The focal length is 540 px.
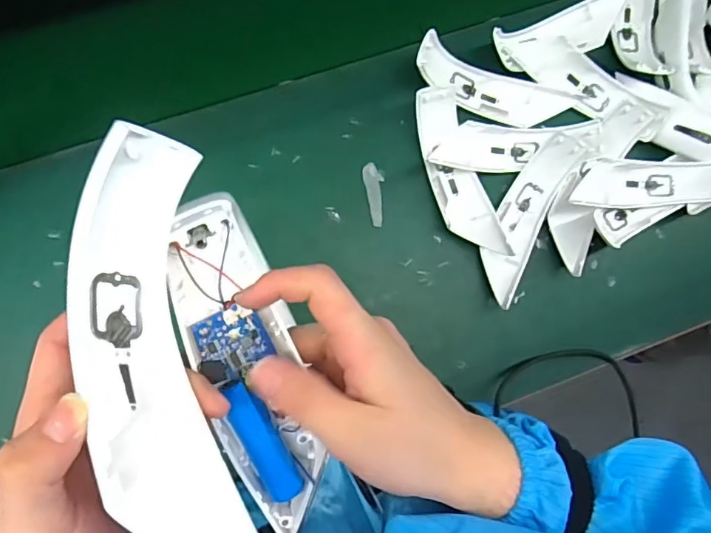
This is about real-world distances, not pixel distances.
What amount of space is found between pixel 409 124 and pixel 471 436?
0.380 m

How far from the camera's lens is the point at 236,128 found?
549 millimetres

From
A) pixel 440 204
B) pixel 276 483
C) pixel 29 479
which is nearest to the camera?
pixel 29 479

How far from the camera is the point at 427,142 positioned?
54.4 centimetres

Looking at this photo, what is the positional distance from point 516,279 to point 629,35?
313 mm

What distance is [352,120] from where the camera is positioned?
0.566 meters

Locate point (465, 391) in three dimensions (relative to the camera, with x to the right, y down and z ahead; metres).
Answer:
(0.112, 0.128, 0.552)

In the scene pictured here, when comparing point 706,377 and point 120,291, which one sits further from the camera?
point 706,377

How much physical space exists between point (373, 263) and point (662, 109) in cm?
33.5

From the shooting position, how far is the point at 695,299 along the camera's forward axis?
577mm

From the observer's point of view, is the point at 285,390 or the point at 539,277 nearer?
the point at 285,390

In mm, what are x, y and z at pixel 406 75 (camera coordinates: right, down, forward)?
(53, -200, 567)

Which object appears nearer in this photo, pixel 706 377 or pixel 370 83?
pixel 370 83

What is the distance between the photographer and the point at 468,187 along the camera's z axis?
56.2 cm

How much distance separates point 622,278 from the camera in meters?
0.572

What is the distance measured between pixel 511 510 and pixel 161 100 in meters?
0.527

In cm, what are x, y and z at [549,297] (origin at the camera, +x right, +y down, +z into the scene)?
(20.3, 3.2, 56.6)

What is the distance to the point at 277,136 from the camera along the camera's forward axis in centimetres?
55.7

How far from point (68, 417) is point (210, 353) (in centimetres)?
7.9

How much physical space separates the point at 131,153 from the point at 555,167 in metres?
0.453

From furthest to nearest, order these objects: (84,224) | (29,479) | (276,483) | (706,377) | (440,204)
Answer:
(706,377) > (440,204) > (276,483) > (84,224) > (29,479)

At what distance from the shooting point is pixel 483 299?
1.823 feet

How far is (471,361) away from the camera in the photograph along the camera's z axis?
55.5 centimetres
